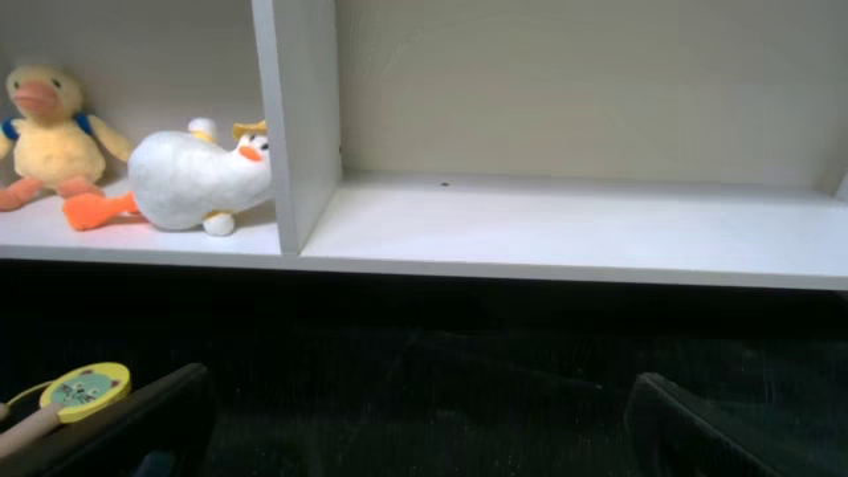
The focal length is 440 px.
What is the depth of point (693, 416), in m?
0.08
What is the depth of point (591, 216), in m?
0.39
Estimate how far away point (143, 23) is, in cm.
39.3
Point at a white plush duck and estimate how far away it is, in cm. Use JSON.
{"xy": [199, 183], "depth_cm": 32.2}
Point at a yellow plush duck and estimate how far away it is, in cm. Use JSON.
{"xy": [60, 163], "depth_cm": 37.9}
